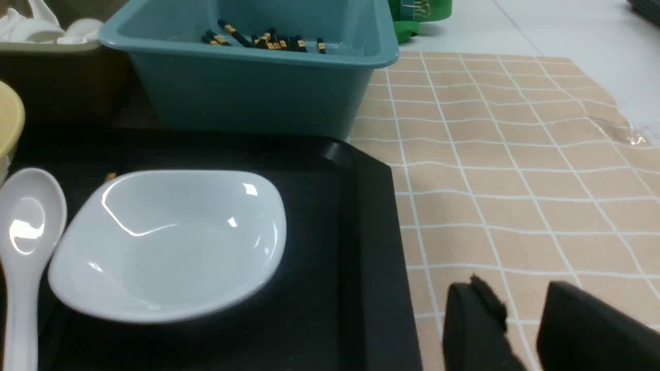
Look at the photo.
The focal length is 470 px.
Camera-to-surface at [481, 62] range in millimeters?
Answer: 614 millimetres
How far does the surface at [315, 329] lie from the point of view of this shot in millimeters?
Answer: 277 millimetres
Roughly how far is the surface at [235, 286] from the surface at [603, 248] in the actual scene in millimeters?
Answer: 266 millimetres
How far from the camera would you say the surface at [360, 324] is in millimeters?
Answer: 248 millimetres
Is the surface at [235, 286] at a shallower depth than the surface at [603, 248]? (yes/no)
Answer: Yes
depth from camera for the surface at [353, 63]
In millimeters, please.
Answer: 360 millimetres
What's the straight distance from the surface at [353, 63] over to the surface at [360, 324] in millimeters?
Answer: 204 millimetres
